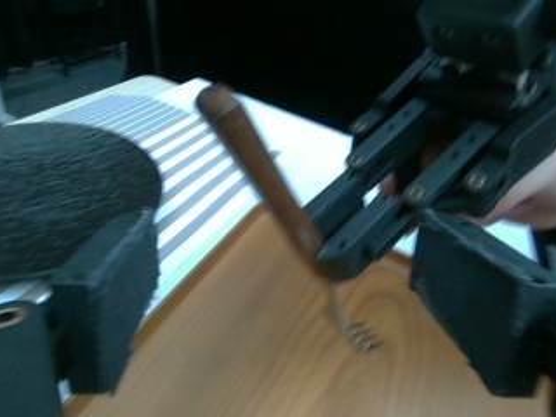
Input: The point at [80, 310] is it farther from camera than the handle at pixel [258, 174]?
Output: no
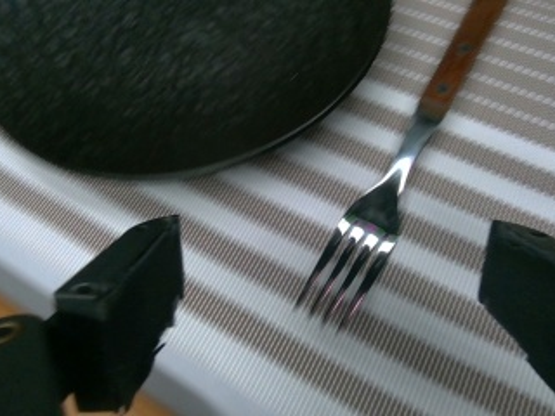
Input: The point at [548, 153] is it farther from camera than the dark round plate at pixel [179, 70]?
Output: no
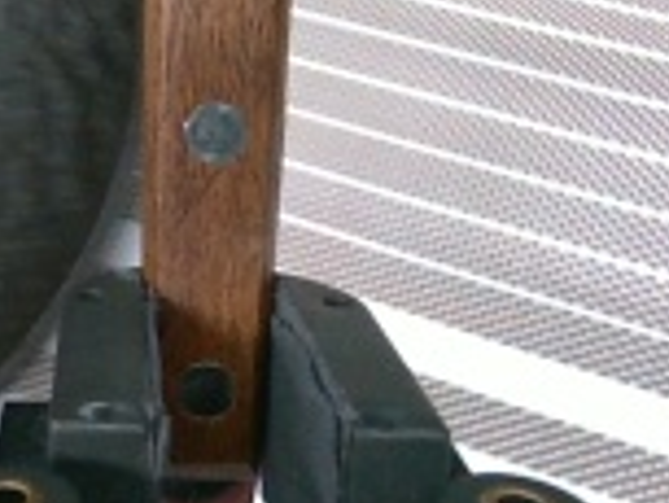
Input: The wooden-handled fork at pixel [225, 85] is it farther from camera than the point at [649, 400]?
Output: no
